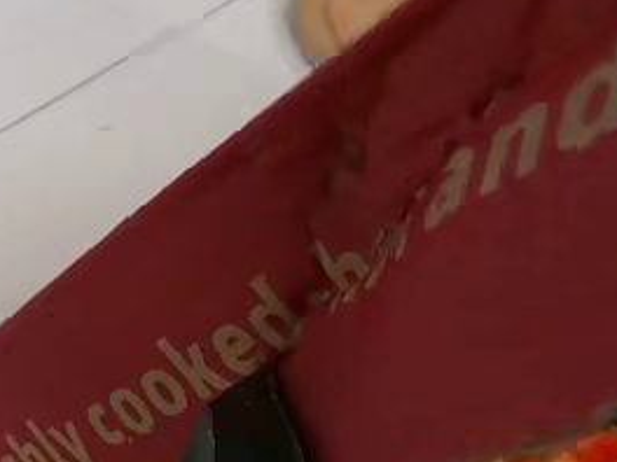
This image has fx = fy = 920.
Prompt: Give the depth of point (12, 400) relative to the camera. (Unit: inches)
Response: Estimated at 4.9 in.

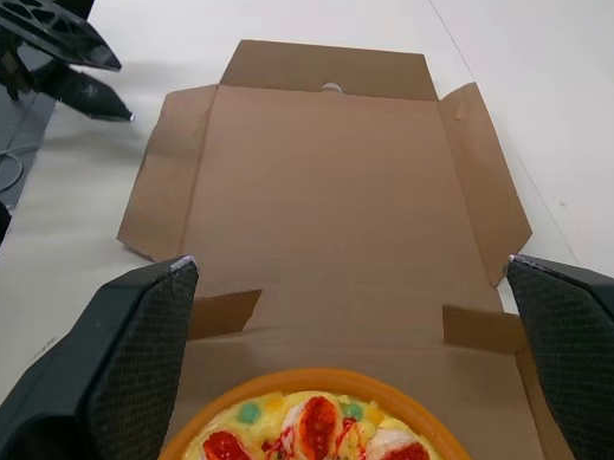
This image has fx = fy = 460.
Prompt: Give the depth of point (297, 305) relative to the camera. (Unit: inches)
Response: Estimated at 11.3 in.

